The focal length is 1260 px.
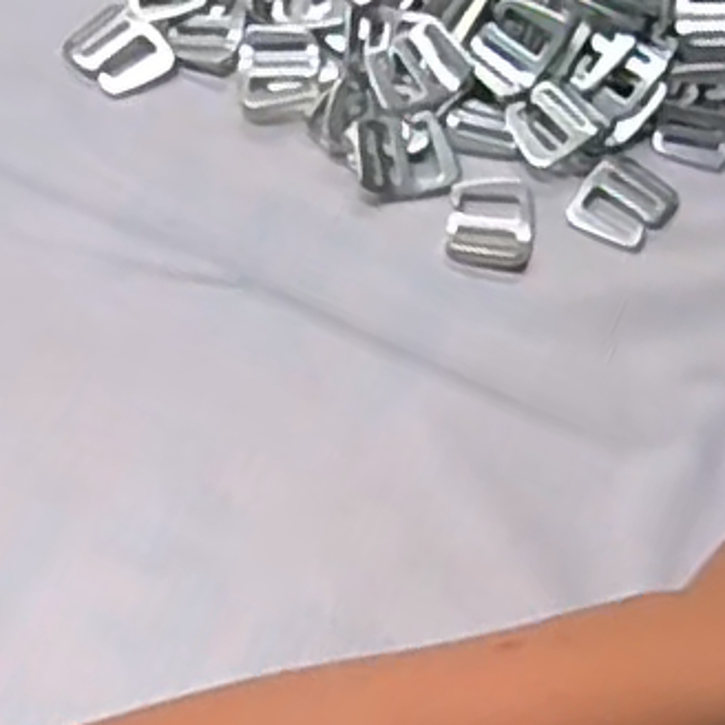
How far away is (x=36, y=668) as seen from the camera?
44.5 centimetres

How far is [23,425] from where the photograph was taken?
18.83 inches

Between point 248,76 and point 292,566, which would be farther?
point 248,76

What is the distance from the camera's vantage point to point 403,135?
1.777 feet

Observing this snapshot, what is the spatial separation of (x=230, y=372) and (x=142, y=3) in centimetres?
19.2

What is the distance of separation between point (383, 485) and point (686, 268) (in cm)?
16.1

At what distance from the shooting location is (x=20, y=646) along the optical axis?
44.8cm

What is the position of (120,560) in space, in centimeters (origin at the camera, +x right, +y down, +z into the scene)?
(-8.5, 7.0, 46.0)

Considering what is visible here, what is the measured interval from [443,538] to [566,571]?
46mm

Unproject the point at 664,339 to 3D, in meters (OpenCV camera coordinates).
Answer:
(0.123, -0.009, 0.504)

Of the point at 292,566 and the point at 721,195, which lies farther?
the point at 721,195

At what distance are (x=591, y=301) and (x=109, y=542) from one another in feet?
0.689

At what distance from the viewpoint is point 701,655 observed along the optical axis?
1.142 feet

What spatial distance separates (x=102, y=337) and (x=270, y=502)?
0.093 metres

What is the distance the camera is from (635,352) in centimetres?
50.0

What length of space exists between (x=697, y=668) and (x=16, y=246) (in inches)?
12.16

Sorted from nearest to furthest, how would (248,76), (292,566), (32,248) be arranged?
(292,566), (32,248), (248,76)

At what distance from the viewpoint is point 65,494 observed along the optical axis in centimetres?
46.9

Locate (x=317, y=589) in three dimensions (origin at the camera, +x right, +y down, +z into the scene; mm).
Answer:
(-16, 81, 457)

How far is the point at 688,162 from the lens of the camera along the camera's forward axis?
1.793ft

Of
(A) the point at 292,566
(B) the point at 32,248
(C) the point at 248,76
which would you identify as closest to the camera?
(A) the point at 292,566

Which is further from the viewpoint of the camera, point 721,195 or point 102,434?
point 721,195

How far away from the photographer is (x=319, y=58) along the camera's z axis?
22.17 inches
